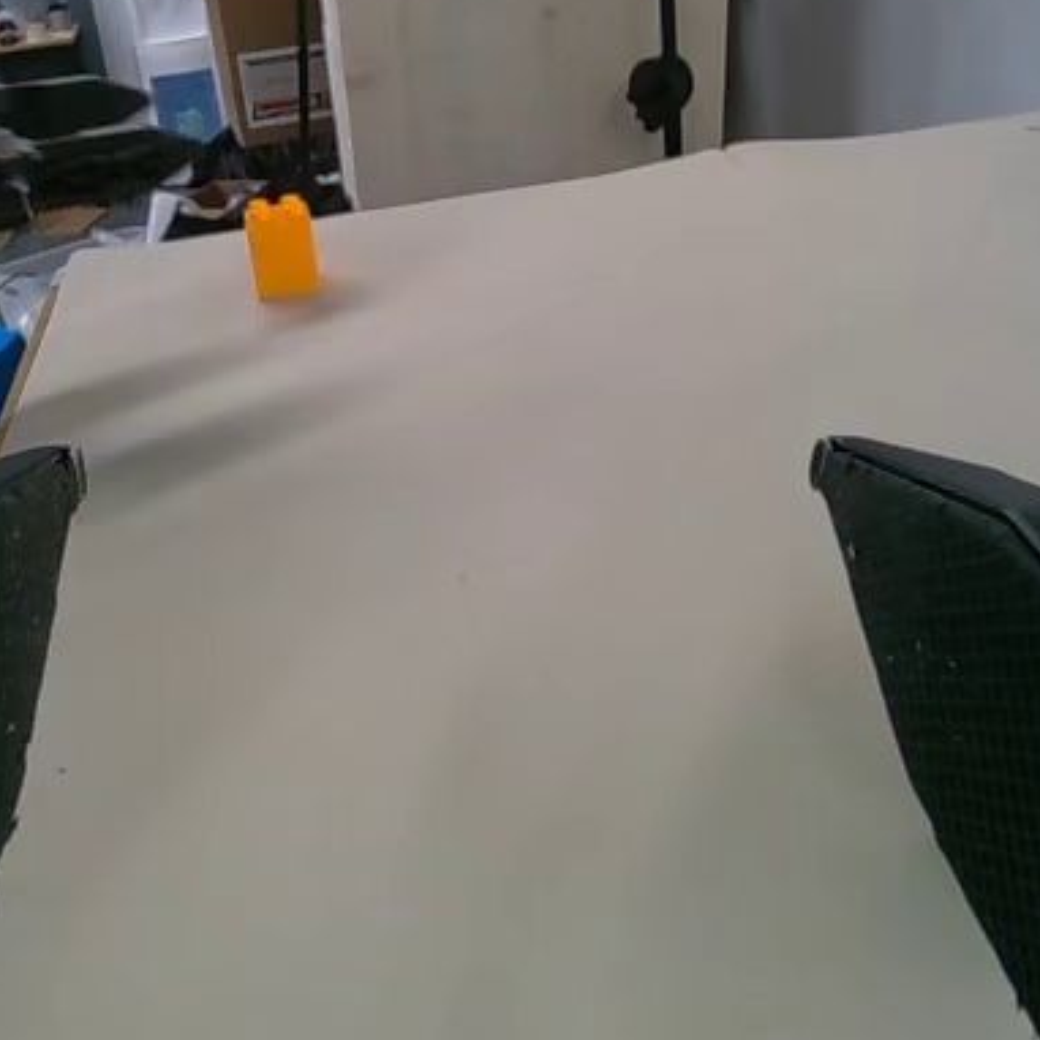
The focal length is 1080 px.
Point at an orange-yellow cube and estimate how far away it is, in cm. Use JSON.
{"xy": [284, 238], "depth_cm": 51.3}
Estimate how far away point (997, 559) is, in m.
0.075
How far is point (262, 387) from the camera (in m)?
0.446
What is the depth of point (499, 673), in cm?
27.4
